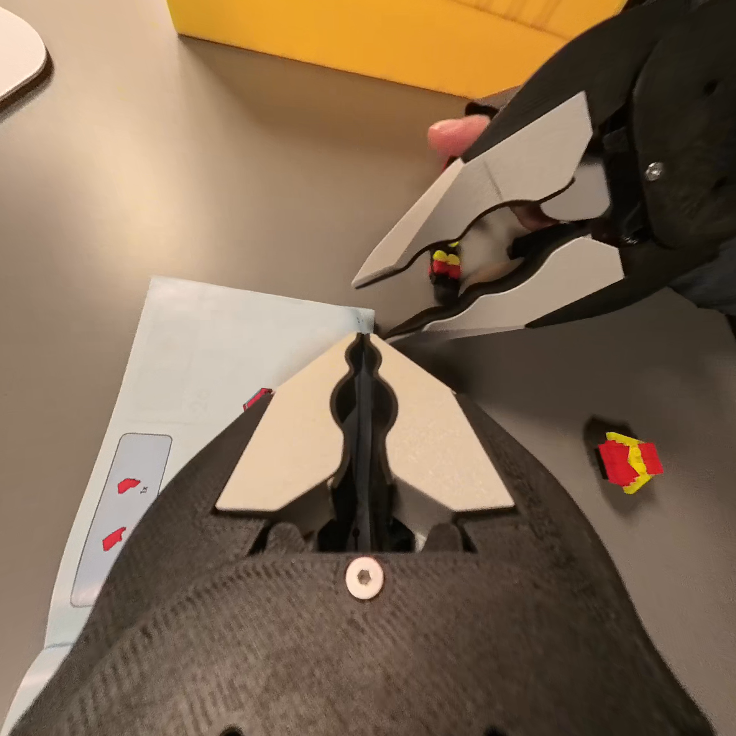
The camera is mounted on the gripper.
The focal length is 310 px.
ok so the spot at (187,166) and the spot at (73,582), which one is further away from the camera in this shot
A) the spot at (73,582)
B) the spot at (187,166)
B) the spot at (187,166)
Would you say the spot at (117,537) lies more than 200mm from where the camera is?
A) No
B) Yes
A) No
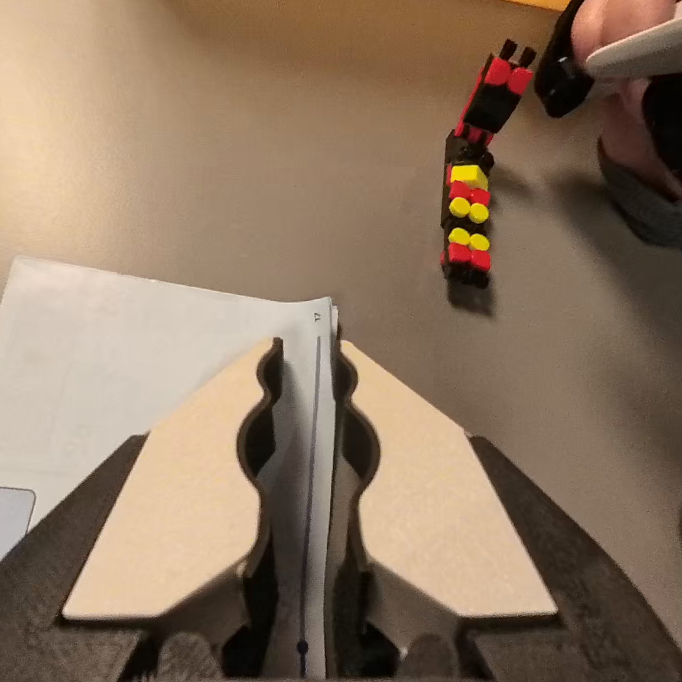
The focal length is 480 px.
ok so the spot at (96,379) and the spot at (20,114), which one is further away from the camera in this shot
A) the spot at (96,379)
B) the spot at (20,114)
B) the spot at (20,114)
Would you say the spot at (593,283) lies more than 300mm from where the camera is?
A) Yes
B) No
B) No
